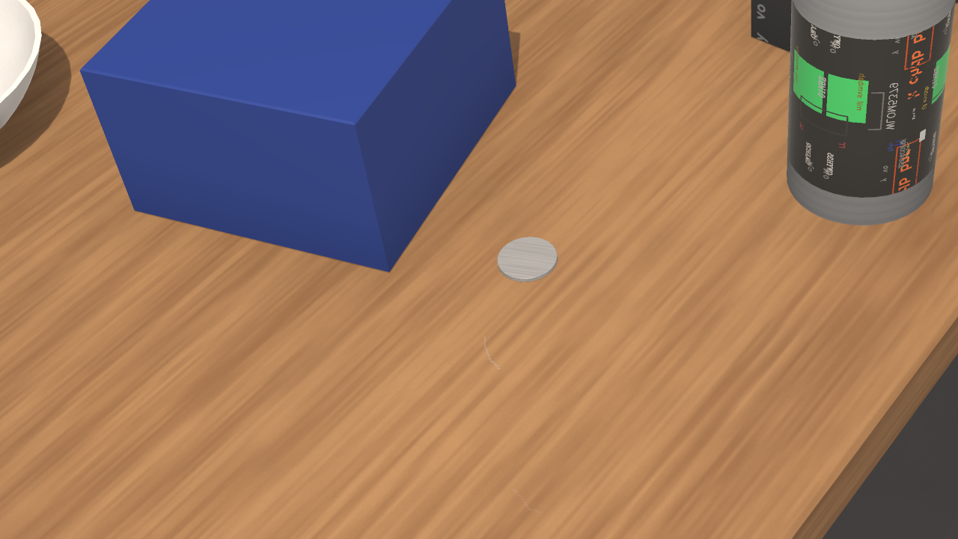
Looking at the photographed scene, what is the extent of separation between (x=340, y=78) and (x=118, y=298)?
136mm

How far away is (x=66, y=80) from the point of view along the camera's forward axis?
0.72m

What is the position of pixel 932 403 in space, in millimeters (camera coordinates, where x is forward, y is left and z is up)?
(1358, -428, -127)

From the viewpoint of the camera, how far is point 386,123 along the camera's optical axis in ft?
1.84

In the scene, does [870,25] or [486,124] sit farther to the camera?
[486,124]

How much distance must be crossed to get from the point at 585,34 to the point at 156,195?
219 mm

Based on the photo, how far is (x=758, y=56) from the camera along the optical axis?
663mm

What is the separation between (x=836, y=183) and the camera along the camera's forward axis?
1.854 feet

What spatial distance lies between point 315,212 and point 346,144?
0.156ft

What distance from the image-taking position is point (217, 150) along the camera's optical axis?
0.58 metres

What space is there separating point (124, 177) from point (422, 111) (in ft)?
0.45

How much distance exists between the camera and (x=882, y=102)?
20.96 inches

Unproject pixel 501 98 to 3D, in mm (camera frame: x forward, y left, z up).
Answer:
(656, -10, 78)

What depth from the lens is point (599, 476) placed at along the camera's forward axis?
50.3cm

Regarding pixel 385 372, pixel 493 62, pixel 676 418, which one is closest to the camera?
pixel 676 418

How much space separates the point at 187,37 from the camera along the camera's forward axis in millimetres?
592

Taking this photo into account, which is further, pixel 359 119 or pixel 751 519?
pixel 359 119
